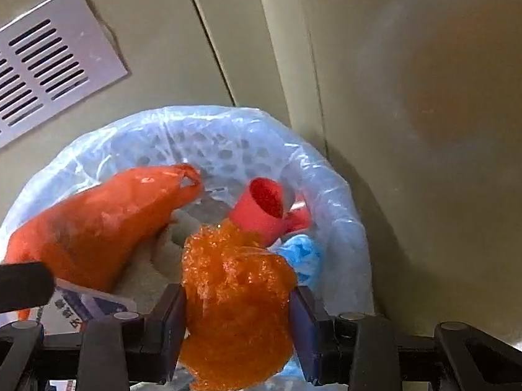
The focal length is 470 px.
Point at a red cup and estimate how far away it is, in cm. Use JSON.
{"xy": [263, 209], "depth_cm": 27.4}
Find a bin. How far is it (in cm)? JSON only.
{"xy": [353, 234], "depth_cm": 24.2}
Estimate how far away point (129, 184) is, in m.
0.276
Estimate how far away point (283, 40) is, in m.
0.309
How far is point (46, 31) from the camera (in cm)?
25.8
